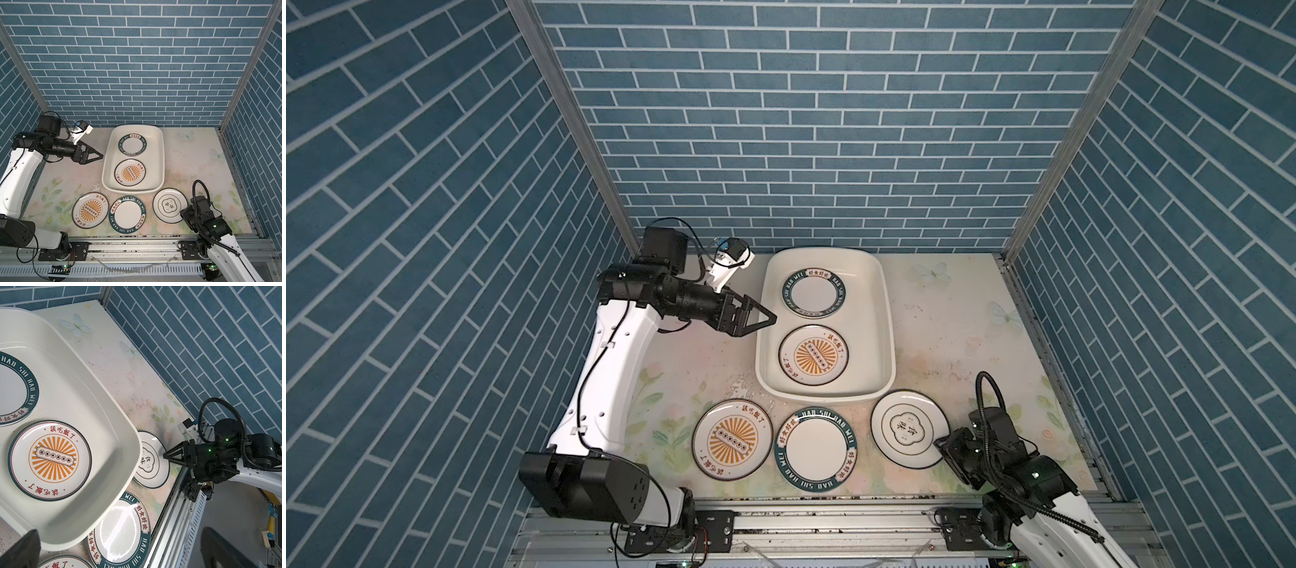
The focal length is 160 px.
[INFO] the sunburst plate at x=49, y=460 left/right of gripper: left
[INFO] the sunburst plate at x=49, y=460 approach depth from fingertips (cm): 26.2
